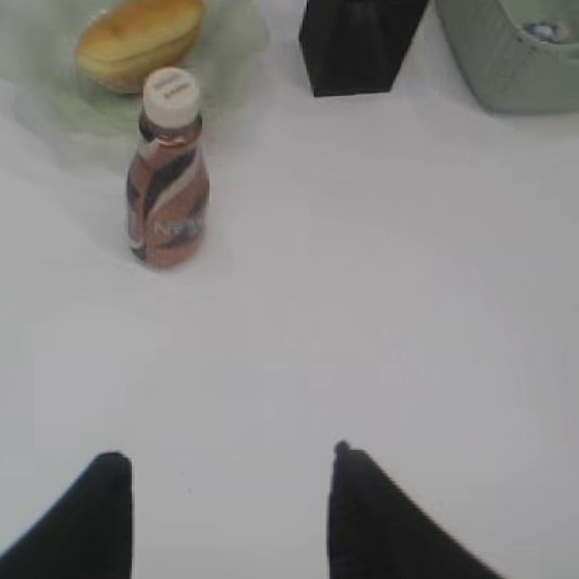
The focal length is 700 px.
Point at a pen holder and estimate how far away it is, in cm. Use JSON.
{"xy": [353, 46], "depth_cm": 57.1}
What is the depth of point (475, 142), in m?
0.614
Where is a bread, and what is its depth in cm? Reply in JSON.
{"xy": [139, 36], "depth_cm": 53.6}
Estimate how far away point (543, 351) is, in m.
0.532
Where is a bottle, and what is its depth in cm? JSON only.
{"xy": [166, 189], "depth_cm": 45.0}
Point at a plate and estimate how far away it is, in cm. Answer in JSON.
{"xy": [45, 76], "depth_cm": 58.1}
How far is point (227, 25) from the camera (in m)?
0.599
